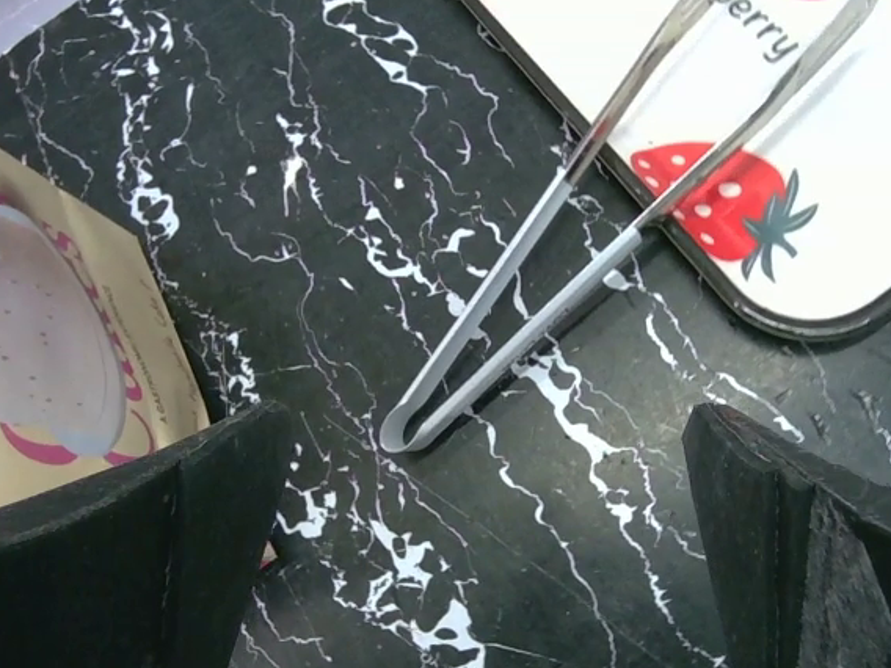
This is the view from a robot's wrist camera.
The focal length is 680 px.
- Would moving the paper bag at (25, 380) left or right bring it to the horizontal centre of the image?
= right
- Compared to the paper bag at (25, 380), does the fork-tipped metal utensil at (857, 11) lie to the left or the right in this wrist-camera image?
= right
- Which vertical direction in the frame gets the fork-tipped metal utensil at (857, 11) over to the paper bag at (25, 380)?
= down
